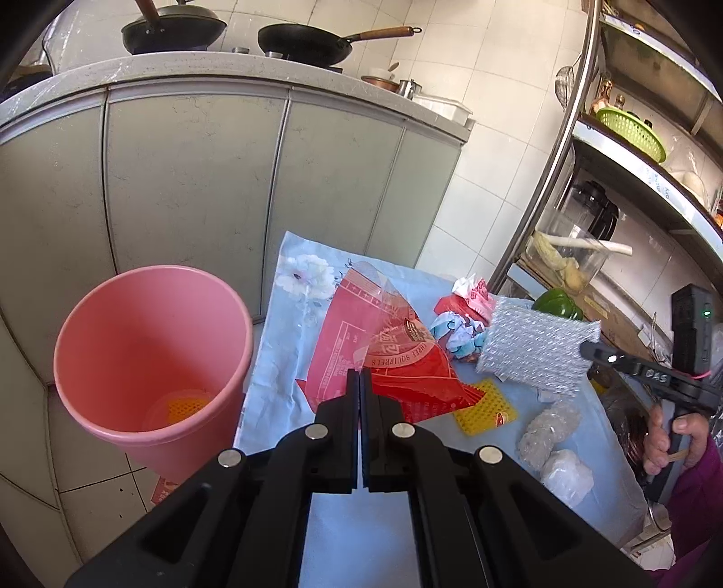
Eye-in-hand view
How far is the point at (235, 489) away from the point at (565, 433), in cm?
32.4 centimeters
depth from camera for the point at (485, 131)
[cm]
86.0 centimeters
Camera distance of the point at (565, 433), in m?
0.223 meters
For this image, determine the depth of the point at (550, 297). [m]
0.397 meters
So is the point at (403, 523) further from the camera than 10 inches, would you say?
Nope
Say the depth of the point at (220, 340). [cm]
32.1 centimeters
